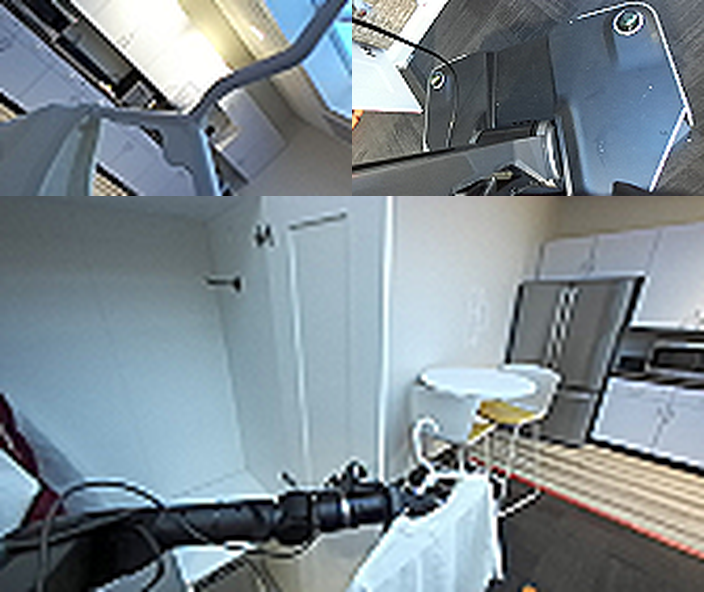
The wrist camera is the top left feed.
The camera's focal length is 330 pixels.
pixel [109, 23] vs pixel [317, 149] closest: pixel [109, 23]
pixel [305, 175] distance from viewpoint (feet): 18.7
more distant of pixel [264, 138] / pixel [142, 20]: pixel [264, 138]
